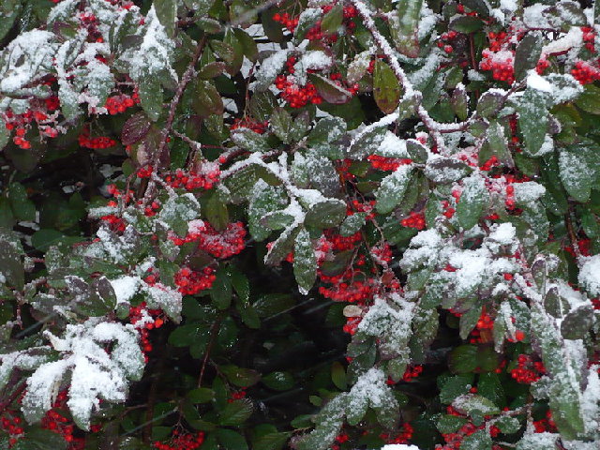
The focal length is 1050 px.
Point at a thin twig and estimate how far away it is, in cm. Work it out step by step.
Location: (172, 111)
Edges: (144, 202), (202, 36)
Span in pixels = √((202 - 144)² + (202 - 36)²) = 176 px
Physical span ≈ 14.3 cm
Depth = focal length × physical span / span in pixels = 1050 × 14.3 / 176 = 85.3 cm
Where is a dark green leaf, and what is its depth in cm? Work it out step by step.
Location: (304, 262)
Edges: (303, 228), (306, 293)
Span in pixels = √((306 - 303)² + (293 - 228)²) = 65 px
Physical span ≈ 5.0 cm
Depth = focal length × physical span / span in pixels = 1050 × 5.0 / 65 = 80.8 cm
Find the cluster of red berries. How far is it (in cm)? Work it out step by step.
Location: (216, 239)
Edges: (171, 236), (245, 240)
Span in pixels = √((245 - 171)² + (240 - 236)²) = 74 px
Physical span ≈ 6.3 cm
Depth = focal length × physical span / span in pixels = 1050 × 6.3 / 74 = 89.4 cm
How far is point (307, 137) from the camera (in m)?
0.869
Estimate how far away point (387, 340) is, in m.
0.857
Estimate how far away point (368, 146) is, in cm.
79.9
